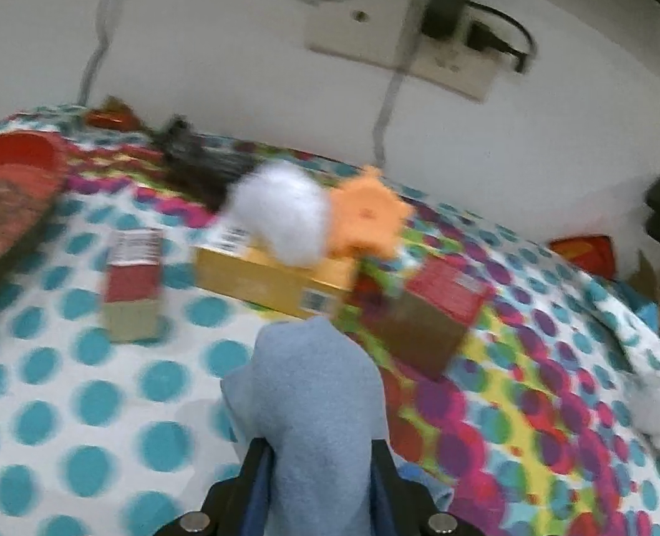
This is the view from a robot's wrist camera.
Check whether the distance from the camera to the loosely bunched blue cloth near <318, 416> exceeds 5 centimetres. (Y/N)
Y.
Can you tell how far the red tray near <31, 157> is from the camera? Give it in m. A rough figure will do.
0.29 metres.
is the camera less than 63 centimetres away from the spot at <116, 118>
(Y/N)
Y.
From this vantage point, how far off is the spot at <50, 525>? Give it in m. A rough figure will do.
0.10 metres.
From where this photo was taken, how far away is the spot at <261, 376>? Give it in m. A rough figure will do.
0.11 metres.
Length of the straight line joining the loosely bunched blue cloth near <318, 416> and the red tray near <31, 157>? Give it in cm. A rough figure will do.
39 centimetres.
